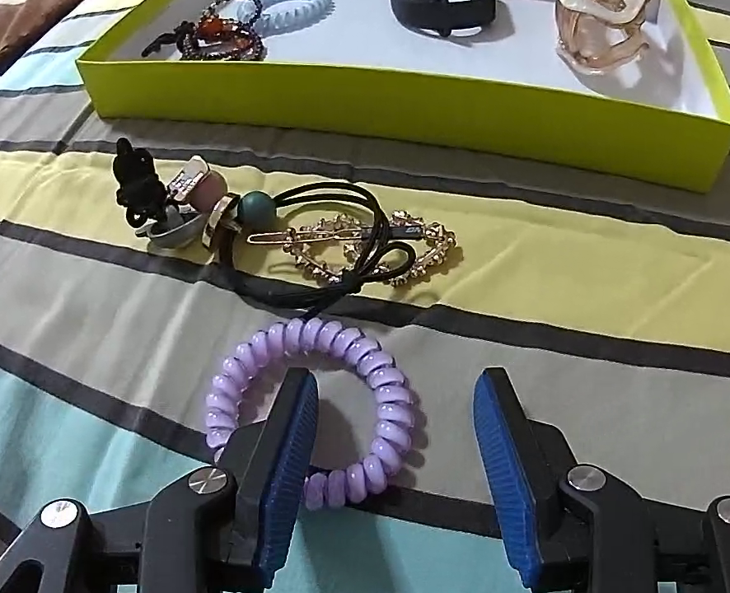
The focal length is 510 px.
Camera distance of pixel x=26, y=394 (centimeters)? Somewhere near 13.9 centimeters.
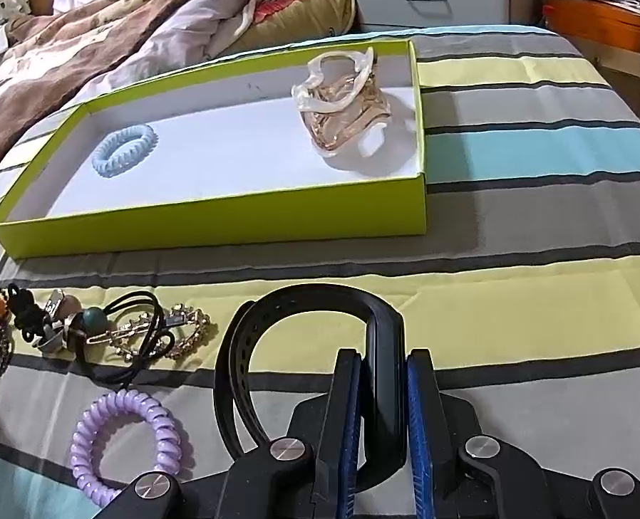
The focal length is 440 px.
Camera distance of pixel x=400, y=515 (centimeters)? Somewhere near 11.9 centimeters.
